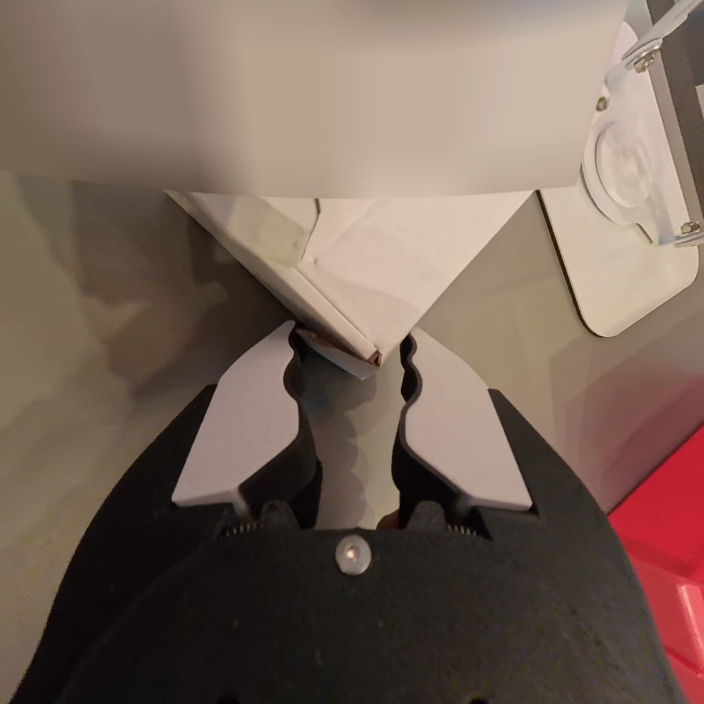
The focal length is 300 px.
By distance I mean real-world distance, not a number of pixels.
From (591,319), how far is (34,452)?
0.315 metres

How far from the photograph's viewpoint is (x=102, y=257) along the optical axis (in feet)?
0.390

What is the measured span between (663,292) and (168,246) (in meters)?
0.358

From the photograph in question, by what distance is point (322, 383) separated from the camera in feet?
0.486

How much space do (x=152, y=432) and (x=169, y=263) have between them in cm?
7.2

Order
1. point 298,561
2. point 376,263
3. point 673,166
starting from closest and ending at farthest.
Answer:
1. point 298,561
2. point 376,263
3. point 673,166

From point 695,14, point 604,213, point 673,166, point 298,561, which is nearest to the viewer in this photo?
point 298,561

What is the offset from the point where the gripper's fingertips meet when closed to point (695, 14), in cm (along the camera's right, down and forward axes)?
(33.3, -31.7, 14.3)

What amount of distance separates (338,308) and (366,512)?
0.113 metres

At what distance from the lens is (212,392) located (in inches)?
3.43

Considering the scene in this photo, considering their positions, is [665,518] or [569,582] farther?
[665,518]

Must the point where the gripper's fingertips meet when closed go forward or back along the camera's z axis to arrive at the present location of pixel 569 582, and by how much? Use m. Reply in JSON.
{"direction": "back", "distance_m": 0.093}

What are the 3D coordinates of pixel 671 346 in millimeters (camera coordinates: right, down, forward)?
(271, -5, 251)

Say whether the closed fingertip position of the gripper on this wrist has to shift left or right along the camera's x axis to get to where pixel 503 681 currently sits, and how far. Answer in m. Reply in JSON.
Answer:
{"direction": "right", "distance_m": 0.019}

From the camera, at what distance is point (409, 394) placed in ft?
0.343

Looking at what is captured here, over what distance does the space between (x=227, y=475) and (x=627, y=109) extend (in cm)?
36.6

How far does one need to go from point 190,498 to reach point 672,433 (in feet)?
1.166

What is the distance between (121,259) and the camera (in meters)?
0.121

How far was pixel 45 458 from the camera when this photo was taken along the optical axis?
11.1 cm

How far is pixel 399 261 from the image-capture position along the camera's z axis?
0.340ft

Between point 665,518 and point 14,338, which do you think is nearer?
point 14,338

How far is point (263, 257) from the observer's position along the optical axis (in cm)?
8.8

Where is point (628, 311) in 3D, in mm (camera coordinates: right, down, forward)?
(214, -31, 228)

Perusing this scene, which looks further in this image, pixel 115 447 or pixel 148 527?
pixel 115 447

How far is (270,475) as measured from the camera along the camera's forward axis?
66mm

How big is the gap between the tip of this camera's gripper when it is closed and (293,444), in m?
0.080

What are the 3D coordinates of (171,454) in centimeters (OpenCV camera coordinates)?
(-4.2, 2.4, 6.9)
